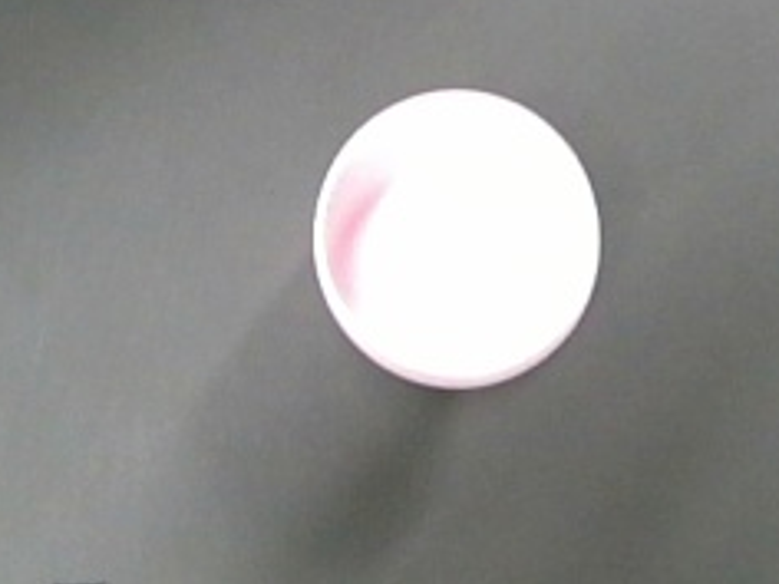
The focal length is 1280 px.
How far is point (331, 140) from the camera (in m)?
0.412
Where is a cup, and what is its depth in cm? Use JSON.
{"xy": [463, 235], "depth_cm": 40.2}
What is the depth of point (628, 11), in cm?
44.9
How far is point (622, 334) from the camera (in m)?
0.430
